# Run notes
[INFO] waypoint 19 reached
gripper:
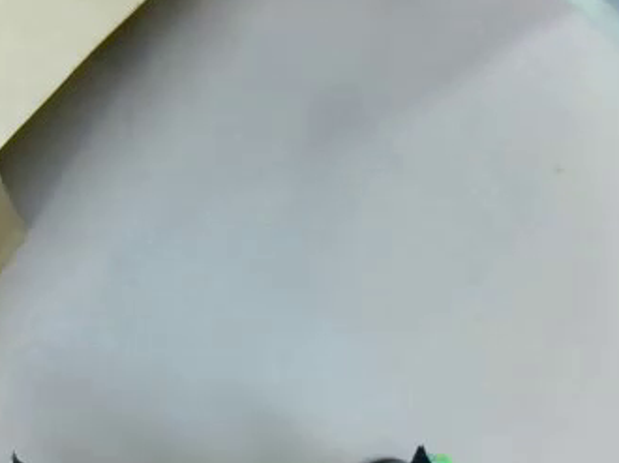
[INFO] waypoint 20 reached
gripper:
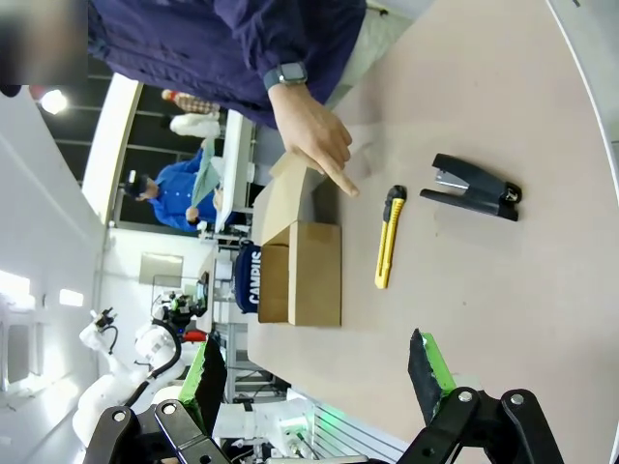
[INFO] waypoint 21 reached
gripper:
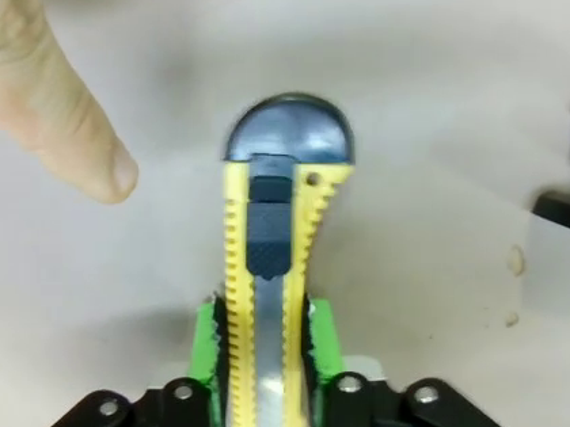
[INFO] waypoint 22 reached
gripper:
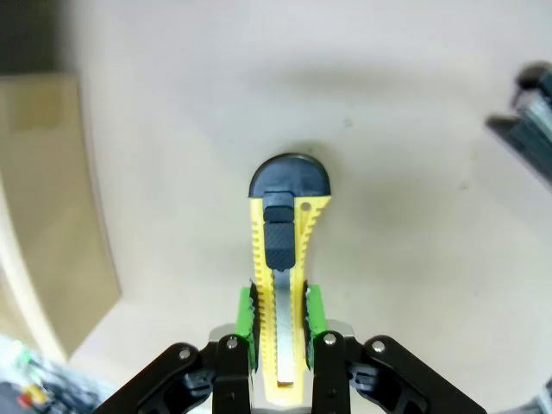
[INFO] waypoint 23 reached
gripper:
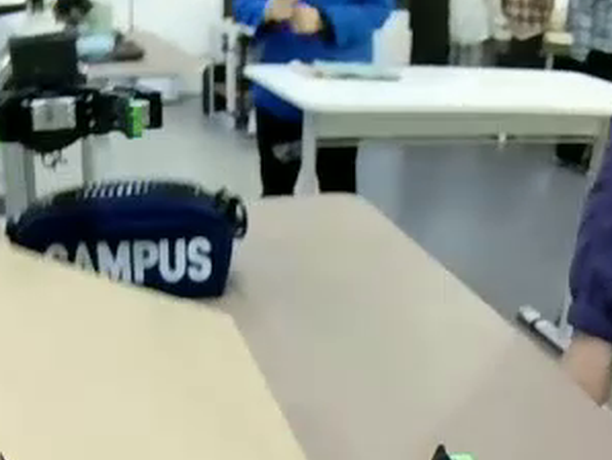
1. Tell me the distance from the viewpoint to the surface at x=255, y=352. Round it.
0.60 m
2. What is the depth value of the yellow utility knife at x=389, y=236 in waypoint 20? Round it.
0.48 m
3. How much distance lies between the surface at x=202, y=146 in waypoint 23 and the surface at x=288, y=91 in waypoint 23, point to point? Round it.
2.82 m
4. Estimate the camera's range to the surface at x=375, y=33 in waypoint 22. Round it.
0.14 m
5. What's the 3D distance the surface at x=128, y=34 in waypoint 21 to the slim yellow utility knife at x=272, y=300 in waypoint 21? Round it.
0.09 m
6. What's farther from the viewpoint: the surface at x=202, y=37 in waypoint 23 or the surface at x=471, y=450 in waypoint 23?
The surface at x=202, y=37 in waypoint 23
